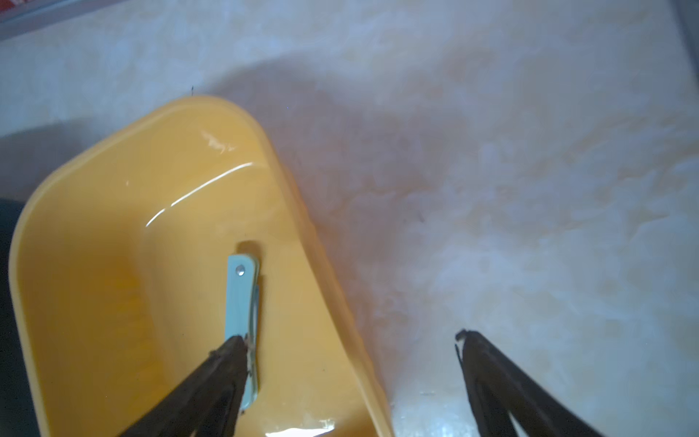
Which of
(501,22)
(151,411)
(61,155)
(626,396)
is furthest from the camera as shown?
(61,155)

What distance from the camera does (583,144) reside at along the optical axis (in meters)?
0.167

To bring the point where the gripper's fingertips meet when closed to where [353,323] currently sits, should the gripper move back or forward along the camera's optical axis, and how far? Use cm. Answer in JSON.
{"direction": "forward", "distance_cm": 7.8}

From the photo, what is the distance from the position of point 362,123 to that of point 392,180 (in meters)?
0.048

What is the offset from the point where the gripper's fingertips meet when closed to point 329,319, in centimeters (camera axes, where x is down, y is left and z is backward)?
(1.8, 1.6, -7.8)

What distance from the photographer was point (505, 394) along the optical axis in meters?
0.064

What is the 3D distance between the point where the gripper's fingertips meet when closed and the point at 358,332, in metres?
0.082

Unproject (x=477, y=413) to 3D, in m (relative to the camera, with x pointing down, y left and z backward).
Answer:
(0.060, -0.041, -0.080)

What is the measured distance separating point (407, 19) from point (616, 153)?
0.568 feet

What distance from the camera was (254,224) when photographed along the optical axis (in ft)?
0.616

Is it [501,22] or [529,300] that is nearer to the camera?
[529,300]

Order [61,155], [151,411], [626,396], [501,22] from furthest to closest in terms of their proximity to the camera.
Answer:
[61,155] → [501,22] → [626,396] → [151,411]

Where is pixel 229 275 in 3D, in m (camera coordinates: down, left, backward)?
(0.041, 0.090, -0.181)

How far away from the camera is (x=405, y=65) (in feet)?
0.622

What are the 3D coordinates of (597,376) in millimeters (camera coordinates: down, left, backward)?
(93, -154, -152)

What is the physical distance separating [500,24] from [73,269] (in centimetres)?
34.6

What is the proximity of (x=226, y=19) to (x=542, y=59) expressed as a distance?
0.848ft

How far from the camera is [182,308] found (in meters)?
0.187

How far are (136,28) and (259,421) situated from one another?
0.334 m

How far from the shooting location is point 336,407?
0.544ft

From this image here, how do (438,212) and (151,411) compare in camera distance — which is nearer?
(151,411)

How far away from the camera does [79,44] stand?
0.237m

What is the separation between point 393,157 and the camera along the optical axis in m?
0.183

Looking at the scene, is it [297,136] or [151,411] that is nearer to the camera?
[151,411]

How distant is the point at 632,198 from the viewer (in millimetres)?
160

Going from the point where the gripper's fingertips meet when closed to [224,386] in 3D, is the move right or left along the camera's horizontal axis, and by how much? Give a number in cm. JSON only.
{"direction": "left", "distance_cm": 4.4}

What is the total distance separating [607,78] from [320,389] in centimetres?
28.4
